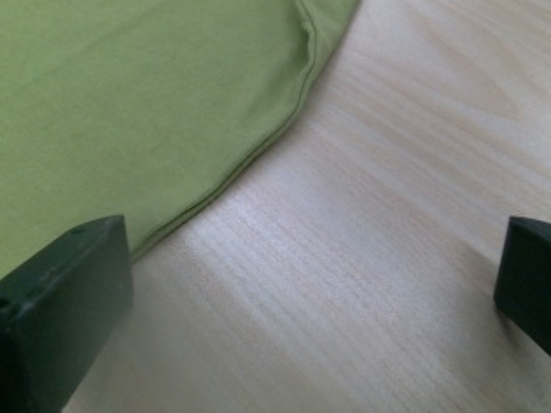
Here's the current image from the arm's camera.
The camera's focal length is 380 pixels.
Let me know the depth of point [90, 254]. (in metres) 0.068 m
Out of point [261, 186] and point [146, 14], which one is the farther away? point [146, 14]
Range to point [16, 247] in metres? 0.103 m
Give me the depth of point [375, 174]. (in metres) 0.113 m
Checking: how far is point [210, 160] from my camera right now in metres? 0.115 m
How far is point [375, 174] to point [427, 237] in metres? 0.024 m
